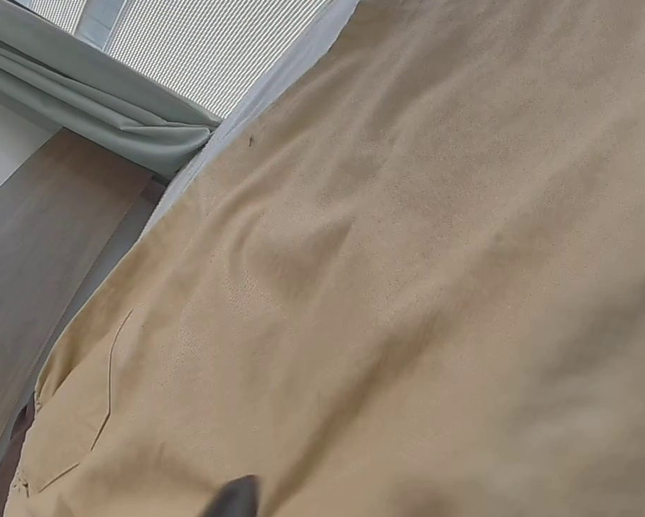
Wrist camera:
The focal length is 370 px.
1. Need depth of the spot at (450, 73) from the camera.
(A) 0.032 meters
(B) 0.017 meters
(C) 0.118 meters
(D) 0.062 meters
(C)
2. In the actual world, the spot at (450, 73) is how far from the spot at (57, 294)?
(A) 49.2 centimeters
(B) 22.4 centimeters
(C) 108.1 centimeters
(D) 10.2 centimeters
(C)
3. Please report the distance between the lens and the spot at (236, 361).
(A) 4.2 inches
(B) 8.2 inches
(A)
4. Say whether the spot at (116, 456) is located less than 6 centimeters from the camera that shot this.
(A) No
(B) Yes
(A)
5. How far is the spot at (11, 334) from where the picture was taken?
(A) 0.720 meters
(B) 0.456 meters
(A)
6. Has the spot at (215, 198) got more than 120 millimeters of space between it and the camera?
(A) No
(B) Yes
(B)
